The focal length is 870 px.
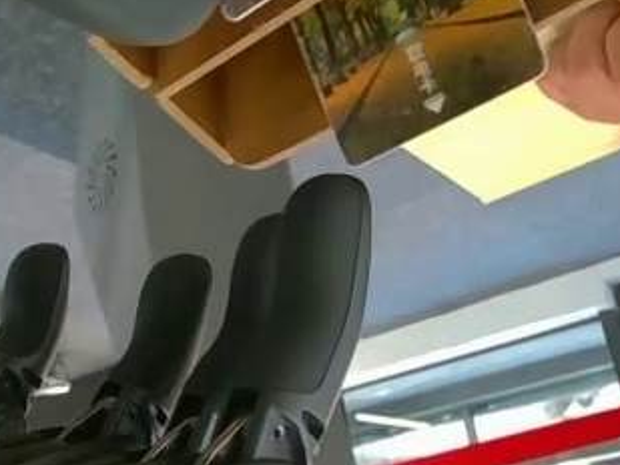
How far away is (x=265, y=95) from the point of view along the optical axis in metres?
0.223

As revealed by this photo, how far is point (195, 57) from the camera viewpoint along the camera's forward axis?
0.673 ft

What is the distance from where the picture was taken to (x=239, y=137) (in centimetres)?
22.5

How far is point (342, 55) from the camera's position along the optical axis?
20.7 cm

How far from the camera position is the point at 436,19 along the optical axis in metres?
0.196

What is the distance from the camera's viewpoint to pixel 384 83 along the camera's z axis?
0.665ft

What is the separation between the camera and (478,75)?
0.192 m
